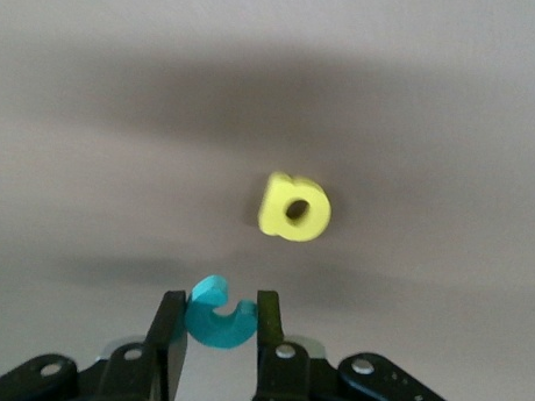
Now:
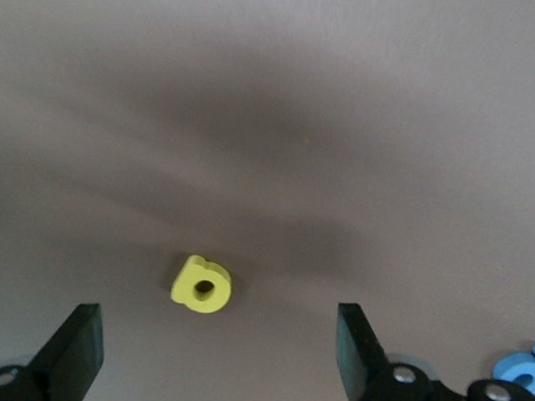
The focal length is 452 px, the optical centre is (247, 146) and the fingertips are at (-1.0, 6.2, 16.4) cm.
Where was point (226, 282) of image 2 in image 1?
[322, 197]
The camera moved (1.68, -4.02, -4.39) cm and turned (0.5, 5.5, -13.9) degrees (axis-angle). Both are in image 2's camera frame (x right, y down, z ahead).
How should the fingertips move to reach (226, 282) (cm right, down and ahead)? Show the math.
Match in image 1: (322, 197)
Lens distortion: small
Corrected for the turn = (322, 197) rotated by (-0.5, -5.5, 13.9) degrees = (264, 212)
Shift in y = 212 - 282 = -70 px
Pixels from centre = 212 - 146 = 66 px
Depth = (focal length * move down - pixels from centre * move ahead) / shift = (452 * (-4.02) - 66 * (-4.39)) / (-70) = (-1817.04 - (-289.74)) / (-70) = -1527.3 / (-70) = 21.8 cm
Right of the camera = (x - centre x) * depth / focal length = (226 - 247) * 21.8 / 452 = -1.0 cm
Down from the camera = (y - centre y) * depth / focal length = (282 - 146) * 21.8 / 452 = 6.6 cm
From the fingertips = (right, down, depth) - fingertips = (-1.0, 6.6, 21.8) - (-1.0, 6.2, 16.4) = (0.0, 0.4, 5.4) cm
Would closing now pinch that exact spot? no
